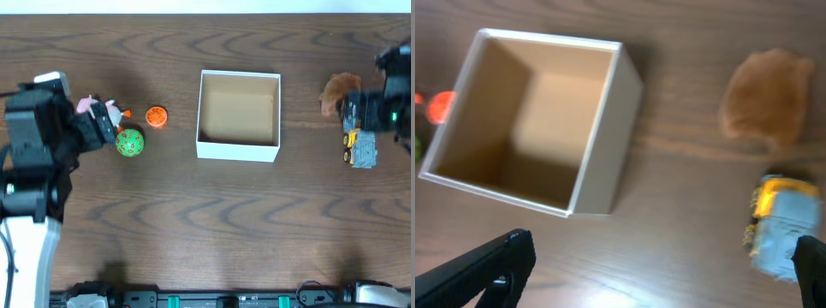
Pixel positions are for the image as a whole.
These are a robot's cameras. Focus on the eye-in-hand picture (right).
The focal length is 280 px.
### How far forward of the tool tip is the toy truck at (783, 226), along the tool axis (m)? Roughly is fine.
0.14 metres

